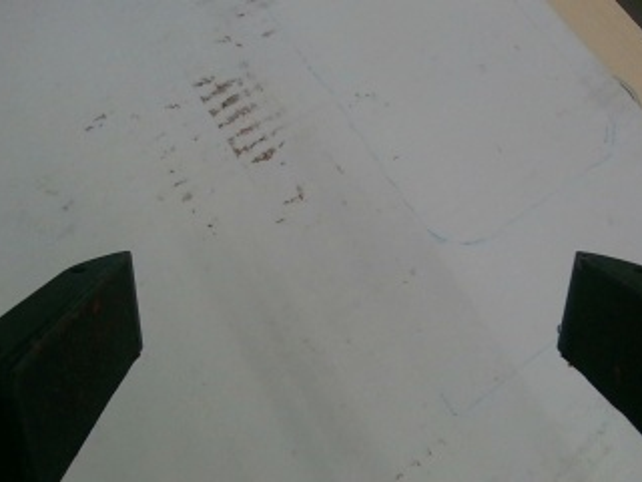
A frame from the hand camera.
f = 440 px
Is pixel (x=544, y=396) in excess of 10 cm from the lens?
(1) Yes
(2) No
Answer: (1) Yes
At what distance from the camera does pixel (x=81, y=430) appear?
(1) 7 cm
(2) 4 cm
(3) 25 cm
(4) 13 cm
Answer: (1) 7 cm
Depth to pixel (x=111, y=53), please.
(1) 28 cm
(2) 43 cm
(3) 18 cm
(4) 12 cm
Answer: (1) 28 cm
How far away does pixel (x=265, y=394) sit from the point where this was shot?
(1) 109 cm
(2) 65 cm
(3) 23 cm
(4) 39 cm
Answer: (3) 23 cm
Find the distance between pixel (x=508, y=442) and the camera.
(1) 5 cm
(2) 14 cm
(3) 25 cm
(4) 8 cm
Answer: (3) 25 cm
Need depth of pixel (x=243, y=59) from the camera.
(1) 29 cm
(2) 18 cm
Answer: (1) 29 cm
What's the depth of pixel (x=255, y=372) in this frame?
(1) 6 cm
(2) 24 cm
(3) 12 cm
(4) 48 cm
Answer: (2) 24 cm
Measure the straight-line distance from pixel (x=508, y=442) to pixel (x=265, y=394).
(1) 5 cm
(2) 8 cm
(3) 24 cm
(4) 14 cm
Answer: (4) 14 cm
